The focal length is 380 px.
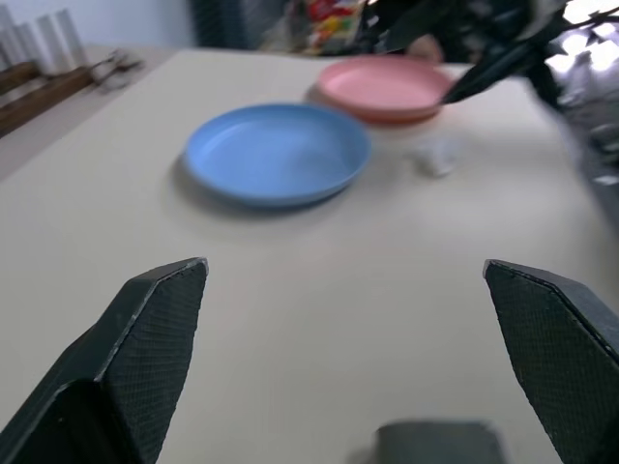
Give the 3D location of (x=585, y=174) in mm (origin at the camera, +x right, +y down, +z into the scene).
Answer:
(288, -63, 398)

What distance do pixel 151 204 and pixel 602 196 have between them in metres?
0.44

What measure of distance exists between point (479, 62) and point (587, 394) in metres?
0.31

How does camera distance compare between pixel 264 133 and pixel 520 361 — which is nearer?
pixel 520 361

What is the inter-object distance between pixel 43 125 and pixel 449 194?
515 millimetres

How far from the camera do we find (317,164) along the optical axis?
1.289ft

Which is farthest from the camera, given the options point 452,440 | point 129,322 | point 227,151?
point 227,151

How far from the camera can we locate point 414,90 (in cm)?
55.8

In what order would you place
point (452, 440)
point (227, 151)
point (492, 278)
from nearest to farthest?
point (492, 278) < point (452, 440) < point (227, 151)

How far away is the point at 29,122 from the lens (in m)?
0.50

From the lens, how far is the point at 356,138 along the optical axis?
410 mm

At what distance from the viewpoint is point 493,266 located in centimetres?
9.9

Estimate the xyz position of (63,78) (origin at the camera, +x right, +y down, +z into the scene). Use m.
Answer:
(-0.374, -0.233, 0.560)

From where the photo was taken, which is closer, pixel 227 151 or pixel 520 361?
pixel 520 361

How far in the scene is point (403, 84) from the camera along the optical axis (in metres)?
0.57

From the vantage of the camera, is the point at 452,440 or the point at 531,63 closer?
the point at 452,440

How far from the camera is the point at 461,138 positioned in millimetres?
447

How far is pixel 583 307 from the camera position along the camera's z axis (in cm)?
6.8

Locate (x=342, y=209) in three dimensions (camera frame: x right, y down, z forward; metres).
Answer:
(0.028, -0.023, 0.349)

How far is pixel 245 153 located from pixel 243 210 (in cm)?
9.1

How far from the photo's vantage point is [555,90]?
31.9cm

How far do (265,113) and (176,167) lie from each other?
129mm

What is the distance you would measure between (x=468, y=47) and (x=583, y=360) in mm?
317
